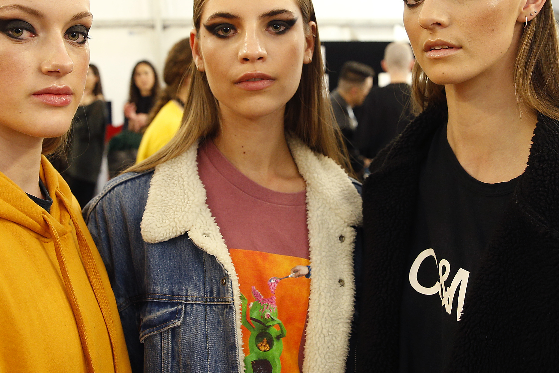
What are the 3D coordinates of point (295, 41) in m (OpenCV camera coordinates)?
(0.04, -0.38, 1.39)

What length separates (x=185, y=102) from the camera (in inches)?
102

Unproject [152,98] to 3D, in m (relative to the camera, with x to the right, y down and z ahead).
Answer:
(-1.24, -0.86, 5.19)

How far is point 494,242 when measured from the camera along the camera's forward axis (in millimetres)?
1046

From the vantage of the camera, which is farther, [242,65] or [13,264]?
[242,65]

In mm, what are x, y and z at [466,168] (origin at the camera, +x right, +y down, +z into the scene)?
(402, -41, 1200)

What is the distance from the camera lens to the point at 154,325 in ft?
4.10

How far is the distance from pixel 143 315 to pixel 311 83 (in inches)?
32.3

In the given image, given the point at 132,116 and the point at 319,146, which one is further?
the point at 132,116

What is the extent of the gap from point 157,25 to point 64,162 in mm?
6299

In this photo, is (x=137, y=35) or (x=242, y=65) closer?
(x=242, y=65)

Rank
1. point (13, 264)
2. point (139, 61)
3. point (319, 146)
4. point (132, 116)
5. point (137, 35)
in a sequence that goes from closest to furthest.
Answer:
1. point (13, 264)
2. point (319, 146)
3. point (132, 116)
4. point (139, 61)
5. point (137, 35)

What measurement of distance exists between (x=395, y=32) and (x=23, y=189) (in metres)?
8.26

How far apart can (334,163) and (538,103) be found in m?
0.59

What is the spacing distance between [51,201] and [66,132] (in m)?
0.16

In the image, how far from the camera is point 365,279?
51.8 inches

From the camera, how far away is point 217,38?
1370 millimetres

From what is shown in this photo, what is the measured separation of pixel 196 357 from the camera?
124 cm

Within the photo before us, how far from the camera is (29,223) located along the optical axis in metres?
0.99

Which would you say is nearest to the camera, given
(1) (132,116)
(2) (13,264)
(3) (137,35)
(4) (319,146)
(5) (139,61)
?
(2) (13,264)

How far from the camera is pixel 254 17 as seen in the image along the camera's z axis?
4.39ft

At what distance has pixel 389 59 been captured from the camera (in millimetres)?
4733

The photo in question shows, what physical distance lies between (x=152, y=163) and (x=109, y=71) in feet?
22.8
